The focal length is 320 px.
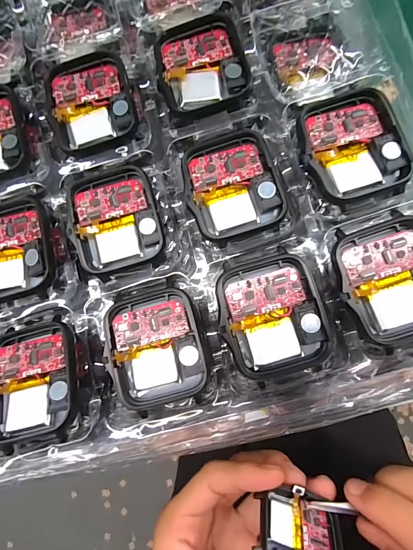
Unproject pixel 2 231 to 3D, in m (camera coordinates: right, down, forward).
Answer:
(-0.091, -0.019, 0.141)

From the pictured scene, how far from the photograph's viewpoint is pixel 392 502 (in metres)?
0.154

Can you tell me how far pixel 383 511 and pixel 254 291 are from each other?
0.132m

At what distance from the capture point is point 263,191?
13.1cm

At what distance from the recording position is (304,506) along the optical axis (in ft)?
0.559

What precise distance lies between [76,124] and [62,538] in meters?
1.084

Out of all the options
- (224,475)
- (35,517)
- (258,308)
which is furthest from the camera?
(35,517)

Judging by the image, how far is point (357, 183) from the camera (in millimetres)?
126

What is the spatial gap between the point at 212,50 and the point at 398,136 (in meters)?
0.087

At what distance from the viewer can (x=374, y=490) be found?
162 mm

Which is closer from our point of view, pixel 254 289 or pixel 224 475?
pixel 254 289

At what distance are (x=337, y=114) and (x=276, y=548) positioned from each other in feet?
0.659

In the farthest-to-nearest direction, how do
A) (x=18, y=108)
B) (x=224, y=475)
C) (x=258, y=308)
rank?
(x=224, y=475) > (x=18, y=108) > (x=258, y=308)

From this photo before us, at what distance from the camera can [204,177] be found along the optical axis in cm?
13.4

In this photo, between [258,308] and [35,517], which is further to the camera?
[35,517]

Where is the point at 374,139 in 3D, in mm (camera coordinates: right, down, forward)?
(68, -55, 128)

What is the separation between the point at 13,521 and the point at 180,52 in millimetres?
1149

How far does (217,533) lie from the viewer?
19.9 centimetres

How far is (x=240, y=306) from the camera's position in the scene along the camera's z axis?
122 millimetres

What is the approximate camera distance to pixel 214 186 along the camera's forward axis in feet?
0.439

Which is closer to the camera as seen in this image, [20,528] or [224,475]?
[224,475]

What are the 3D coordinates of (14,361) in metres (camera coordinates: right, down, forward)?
(-0.079, 0.036, 0.131)

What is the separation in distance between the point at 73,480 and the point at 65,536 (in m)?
0.144
